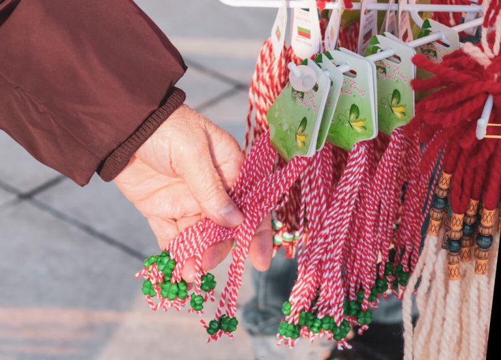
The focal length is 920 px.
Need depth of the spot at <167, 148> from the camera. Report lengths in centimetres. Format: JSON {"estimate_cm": 72.4}
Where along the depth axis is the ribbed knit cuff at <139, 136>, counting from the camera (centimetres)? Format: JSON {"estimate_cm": 71.7}
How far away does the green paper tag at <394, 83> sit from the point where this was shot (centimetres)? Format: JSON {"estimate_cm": 65.0}
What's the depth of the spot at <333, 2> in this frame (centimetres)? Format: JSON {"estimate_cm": 67.2}
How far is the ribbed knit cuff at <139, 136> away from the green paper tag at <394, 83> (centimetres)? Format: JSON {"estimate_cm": 20.3}
